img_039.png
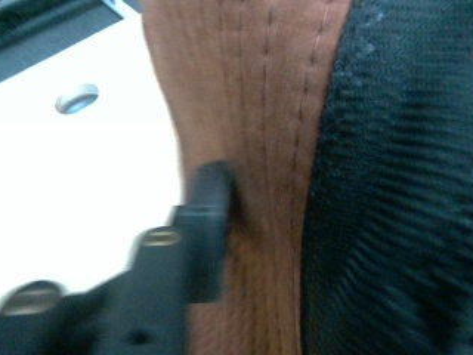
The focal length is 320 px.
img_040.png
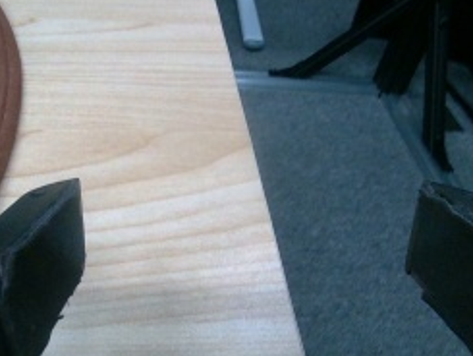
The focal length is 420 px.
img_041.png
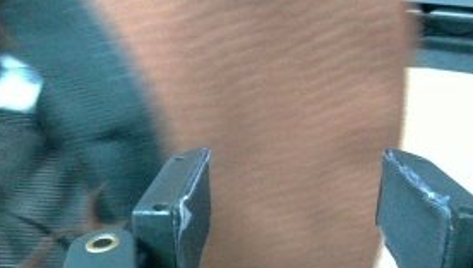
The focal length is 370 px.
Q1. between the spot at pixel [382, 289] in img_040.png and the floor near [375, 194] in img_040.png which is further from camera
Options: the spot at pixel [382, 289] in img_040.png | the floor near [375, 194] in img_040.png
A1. the floor near [375, 194] in img_040.png

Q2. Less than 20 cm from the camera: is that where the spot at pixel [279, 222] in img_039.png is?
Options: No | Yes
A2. Yes

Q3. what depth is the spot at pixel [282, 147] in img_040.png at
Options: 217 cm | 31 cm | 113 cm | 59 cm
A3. 113 cm

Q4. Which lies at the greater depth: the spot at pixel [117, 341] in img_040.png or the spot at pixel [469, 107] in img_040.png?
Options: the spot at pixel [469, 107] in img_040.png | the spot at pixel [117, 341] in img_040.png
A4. the spot at pixel [469, 107] in img_040.png

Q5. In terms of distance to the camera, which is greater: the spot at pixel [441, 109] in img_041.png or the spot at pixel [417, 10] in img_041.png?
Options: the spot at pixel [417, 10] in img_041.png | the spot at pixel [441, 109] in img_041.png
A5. the spot at pixel [417, 10] in img_041.png

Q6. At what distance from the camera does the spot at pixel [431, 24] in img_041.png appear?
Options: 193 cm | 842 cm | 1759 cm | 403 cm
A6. 193 cm

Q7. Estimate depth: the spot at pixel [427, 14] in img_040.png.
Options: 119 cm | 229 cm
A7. 119 cm

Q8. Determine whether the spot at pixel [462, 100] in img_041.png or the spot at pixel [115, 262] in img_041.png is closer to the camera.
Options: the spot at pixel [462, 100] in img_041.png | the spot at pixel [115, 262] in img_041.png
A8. the spot at pixel [115, 262] in img_041.png

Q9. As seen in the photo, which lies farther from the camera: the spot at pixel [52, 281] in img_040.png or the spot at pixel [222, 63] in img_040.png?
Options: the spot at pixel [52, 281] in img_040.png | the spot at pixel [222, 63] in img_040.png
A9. the spot at pixel [222, 63] in img_040.png

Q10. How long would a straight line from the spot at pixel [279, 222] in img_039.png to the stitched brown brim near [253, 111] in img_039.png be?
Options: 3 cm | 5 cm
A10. 3 cm

